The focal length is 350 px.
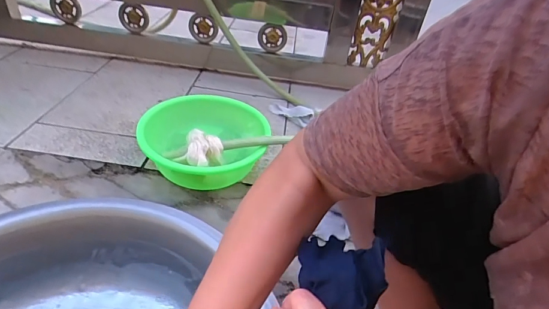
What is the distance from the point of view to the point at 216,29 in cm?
118.9

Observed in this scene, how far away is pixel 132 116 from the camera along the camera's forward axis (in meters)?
0.955

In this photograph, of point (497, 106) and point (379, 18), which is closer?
point (497, 106)

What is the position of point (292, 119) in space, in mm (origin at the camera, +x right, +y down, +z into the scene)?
(54, -103, 1019)

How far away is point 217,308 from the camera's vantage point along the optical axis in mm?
247

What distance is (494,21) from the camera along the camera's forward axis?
168 millimetres

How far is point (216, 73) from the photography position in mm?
1251

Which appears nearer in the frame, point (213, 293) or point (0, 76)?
point (213, 293)

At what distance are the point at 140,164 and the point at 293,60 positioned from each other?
72.3 cm

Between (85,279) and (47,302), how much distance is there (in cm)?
5.7

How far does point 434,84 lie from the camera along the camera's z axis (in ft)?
0.627

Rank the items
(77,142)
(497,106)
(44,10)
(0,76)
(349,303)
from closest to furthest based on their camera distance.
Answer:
1. (497,106)
2. (349,303)
3. (77,142)
4. (0,76)
5. (44,10)

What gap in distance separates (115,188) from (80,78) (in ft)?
1.895

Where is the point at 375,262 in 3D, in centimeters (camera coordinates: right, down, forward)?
(7.9, 8.5, 27.2)

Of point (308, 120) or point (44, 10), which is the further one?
point (44, 10)

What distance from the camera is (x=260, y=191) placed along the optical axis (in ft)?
0.968

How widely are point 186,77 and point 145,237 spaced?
2.505 feet

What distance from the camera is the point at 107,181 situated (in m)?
0.752

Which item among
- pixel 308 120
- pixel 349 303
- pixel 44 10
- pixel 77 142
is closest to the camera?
pixel 349 303

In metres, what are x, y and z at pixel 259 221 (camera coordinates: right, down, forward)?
(-0.012, 0.054, 0.278)

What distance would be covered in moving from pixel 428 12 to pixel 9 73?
1.318 m

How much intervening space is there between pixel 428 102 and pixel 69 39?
1367 mm

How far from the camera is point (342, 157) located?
0.836ft
